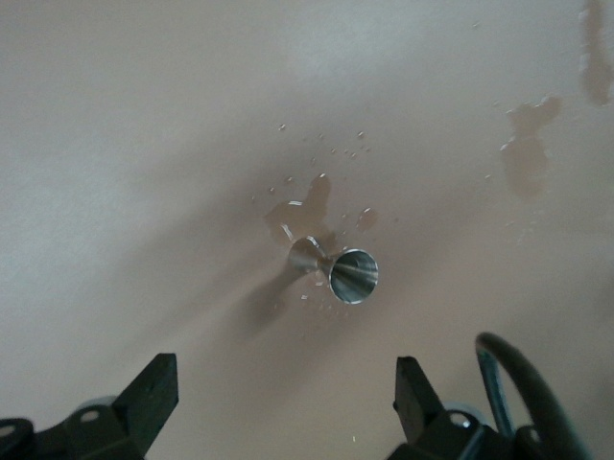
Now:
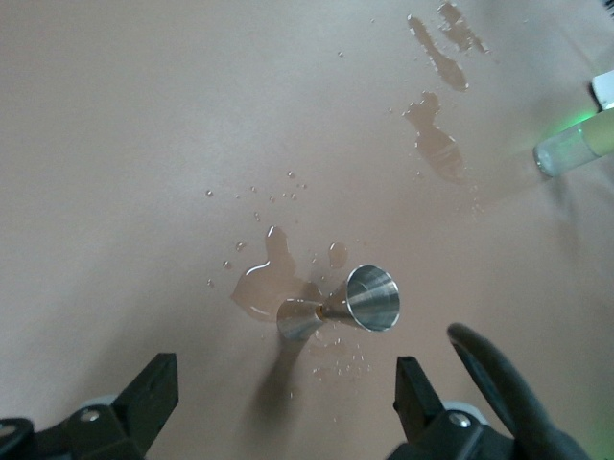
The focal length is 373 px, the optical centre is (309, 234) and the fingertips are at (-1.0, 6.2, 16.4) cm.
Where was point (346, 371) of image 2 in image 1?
[327, 309]
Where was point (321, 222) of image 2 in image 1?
[367, 187]
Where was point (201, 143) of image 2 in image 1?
[294, 79]
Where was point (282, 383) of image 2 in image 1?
[274, 295]
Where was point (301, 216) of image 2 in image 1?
[352, 174]
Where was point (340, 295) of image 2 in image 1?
[334, 262]
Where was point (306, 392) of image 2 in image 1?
[288, 309]
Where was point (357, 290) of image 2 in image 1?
[351, 263]
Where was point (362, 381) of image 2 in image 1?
[334, 322]
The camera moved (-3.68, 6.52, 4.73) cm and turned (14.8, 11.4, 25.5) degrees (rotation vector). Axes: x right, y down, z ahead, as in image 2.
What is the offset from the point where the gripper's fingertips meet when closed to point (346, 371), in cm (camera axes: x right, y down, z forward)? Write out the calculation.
Same point in image 1: (327, 309)
Lens distortion: small
Without the rotation = (327, 309) rotated by (-14.8, -11.4, -25.5) degrees = (309, 414)
Disparity in y = 414 - 371 = 43 px
Pixels from centre = 414 - 234 = 180 px
Depth = (focal length * move down - pixels from centre * move ahead) / disparity = (373 * 6.52 - 180 * 4.73) / 43 = (2431.96 - 851.4) / 43 = 1580.56 / 43 = 36.8 cm
Right of the camera = (x - centre x) * depth / focal length = (346 - 309) * 36.8 / 373 = 3.7 cm
Down from the camera = (y - centre y) * depth / focal length = (371 - 234) * 36.8 / 373 = 13.5 cm
Offset = (right, down, depth) - fingertips = (3.7, 13.5, 36.8) - (-1.0, 6.2, 16.4) = (4.7, 7.3, 20.4) cm
Would the fingertips close on that exact spot? no
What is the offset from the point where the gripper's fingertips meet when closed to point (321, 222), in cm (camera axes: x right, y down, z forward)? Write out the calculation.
Same point in image 1: (367, 187)
Lens distortion: small
Without the rotation = (367, 187) rotated by (-14.8, -11.4, -25.5) degrees = (290, 277)
Disparity in y = 277 - 222 = 55 px
Pixels from centre = 277 - 234 = 43 px
Depth = (focal length * move down - pixels from centre * move ahead) / disparity = (373 * 6.52 - 43 * 4.73) / 55 = (2431.96 - 203.39) / 55 = 2228.57 / 55 = 40.5 cm
Right of the camera = (x - centre x) * depth / focal length = (321 - 309) * 40.5 / 373 = 1.3 cm
Down from the camera = (y - centre y) * depth / focal length = (222 - 234) * 40.5 / 373 = -1.3 cm
Offset = (right, down, depth) - fingertips = (1.3, -1.3, 40.5) - (-1.0, 6.2, 16.4) = (2.3, -7.5, 24.1) cm
Would the fingertips close on that exact spot? no
